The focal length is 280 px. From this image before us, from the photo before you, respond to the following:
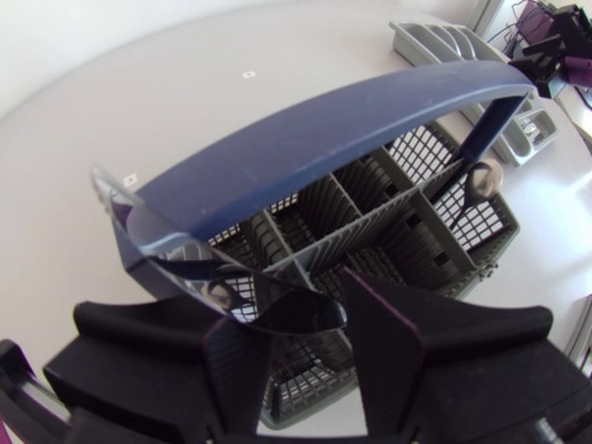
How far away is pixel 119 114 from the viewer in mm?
333

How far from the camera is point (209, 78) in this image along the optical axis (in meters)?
0.37

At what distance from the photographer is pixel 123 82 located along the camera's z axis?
36.5 cm

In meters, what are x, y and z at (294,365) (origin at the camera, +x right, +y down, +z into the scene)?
(-0.003, 0.124, 0.219)

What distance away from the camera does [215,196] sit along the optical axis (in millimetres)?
53

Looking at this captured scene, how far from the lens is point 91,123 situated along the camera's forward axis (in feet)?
1.06

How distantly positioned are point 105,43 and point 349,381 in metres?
0.67

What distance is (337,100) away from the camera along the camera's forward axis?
6.0 cm

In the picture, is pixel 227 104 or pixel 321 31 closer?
pixel 227 104

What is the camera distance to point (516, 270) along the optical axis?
276mm

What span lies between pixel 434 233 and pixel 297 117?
161 mm

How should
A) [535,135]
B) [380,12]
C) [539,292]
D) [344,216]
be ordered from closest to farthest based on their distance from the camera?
[344,216], [539,292], [535,135], [380,12]

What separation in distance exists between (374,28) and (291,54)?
0.803 ft

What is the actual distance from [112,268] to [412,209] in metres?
0.29

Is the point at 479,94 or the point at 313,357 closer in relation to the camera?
the point at 479,94

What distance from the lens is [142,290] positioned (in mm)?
240

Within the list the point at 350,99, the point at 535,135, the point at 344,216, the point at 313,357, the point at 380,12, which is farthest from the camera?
the point at 380,12

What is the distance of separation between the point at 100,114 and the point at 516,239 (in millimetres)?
635

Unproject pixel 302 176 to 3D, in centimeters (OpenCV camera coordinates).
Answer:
(0.1, -0.9, 5.5)

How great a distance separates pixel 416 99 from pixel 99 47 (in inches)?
25.35

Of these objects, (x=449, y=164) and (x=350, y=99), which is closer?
(x=350, y=99)

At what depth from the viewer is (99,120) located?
1.073 ft

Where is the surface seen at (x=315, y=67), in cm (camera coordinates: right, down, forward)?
(2.8, -24.9, 40.2)
